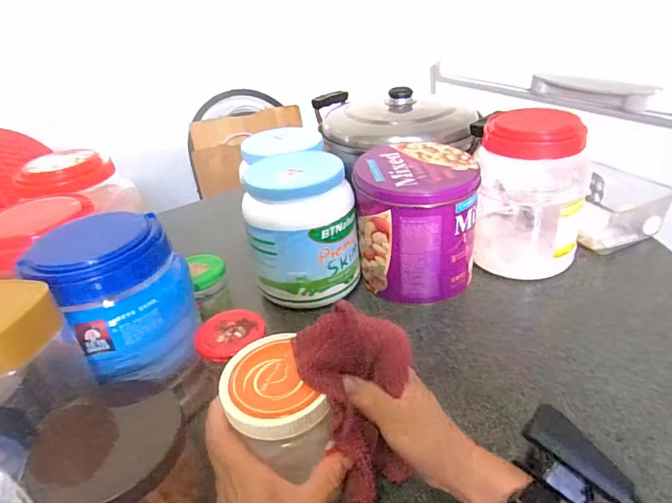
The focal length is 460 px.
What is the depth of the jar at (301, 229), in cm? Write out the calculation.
Edges: (302, 151), (303, 309)
Physical size ≈ 20.5 cm
Apparent size = √((303 - 302)² + (309 - 151)²) = 158 px
Depth = focal length × physical size / apparent size = 460 × 20.5 / 158 = 59.7 cm
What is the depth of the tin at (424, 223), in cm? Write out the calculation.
Edges: (415, 141), (415, 304)
Physical size ≈ 21.4 cm
Apparent size = 304 - 141 = 163 px
Depth = focal length × physical size / apparent size = 460 × 21.4 / 163 = 60.4 cm
